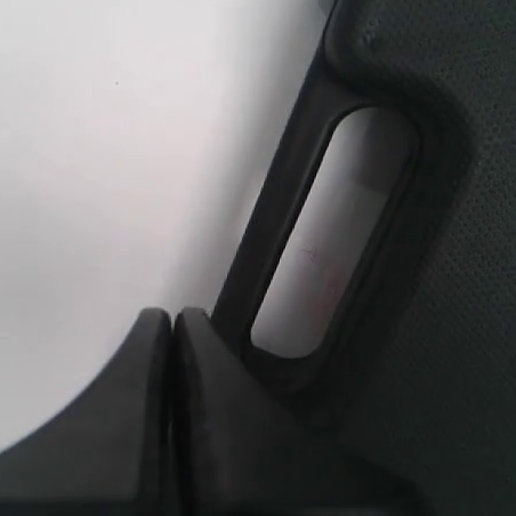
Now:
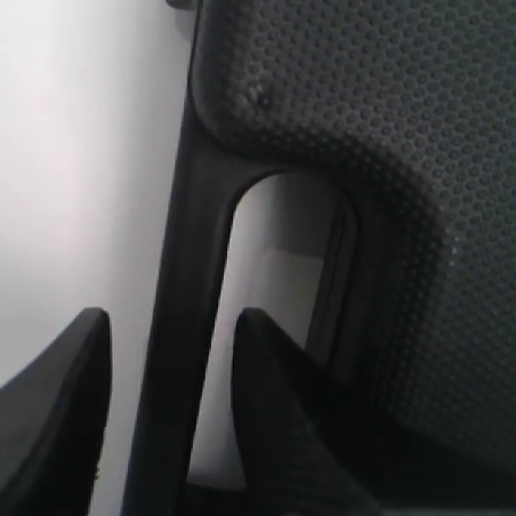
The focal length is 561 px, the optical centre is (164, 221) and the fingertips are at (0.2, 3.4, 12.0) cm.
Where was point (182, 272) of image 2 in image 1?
[286, 166]
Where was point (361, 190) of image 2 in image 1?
[427, 120]
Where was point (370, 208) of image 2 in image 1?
[431, 135]
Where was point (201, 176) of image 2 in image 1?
[317, 98]
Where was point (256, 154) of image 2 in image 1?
[359, 83]
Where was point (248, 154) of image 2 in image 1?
[354, 84]
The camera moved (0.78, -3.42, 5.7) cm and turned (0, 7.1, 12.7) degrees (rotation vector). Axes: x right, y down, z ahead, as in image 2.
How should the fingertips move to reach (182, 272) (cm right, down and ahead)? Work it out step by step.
In image 1: (286, 166)
Lens distortion: small
With the camera's turn undone = (286, 166) rotated by (0, -7.1, -12.7) degrees = (201, 150)
Disparity in y = 150 - 272 = -122 px
Pixels from centre = 150 - 221 = -71 px
Depth = (focal length · move down - pixels from centre · move ahead) / disparity = (561 · (-3.42) - (-71) · 5.7) / (-122) = (-1918.62 - (-404.7)) / (-122) = -1513.92 / (-122) = 12.4 cm
Right of the camera = (x - centre x) · depth / focal length = (182 - 164) · 12.4 / 561 = 0.4 cm
Down from the camera = (y - centre y) · depth / focal length = (272 - 221) · 12.4 / 561 = 1.1 cm
Offset = (right, down, depth) - fingertips = (0.4, 1.1, 12.4) - (0.2, 3.4, 12.0) = (0.2, -2.3, 0.4) cm
If I closed now, would that point be between the fingertips? no
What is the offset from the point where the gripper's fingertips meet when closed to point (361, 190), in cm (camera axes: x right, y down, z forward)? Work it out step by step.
In image 1: (427, 120)
Lens distortion: small
With the camera's turn undone = (427, 120) rotated by (0, -7.1, -12.7) degrees = (320, 79)
Disparity in y = 79 - 190 = -111 px
Pixels from centre = 79 - 221 = -142 px
Depth = (focal length · move down - pixels from centre · move ahead) / disparity = (561 · (-3.42) - (-142) · 5.7) / (-111) = (-1918.62 - (-809.4)) / (-111) = -1109.22 / (-111) = 10.0 cm
Right of the camera = (x - centre x) · depth / focal length = (361 - 164) · 10.0 / 561 = 3.5 cm
Down from the camera = (y - centre y) · depth / focal length = (190 - 221) · 10.0 / 561 = -0.6 cm
Offset = (right, down, depth) - fingertips = (3.5, -0.6, 10.0) - (0.2, 3.4, 12.0) = (3.3, -4.0, -2.0) cm
If I closed now, would that point be between the fingertips? no
